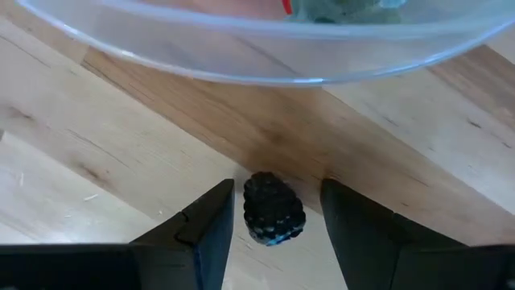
Q1. Is the breadth of the dark berry smaller than 0.9 cm? True or false?
A1. False.

Q2. Distance of the tupperware at x=265, y=56 relative to the dark berry at x=273, y=209?
A2. 5.7 cm.

Q3. Camera distance of the tub?
A3. 10.2 cm.

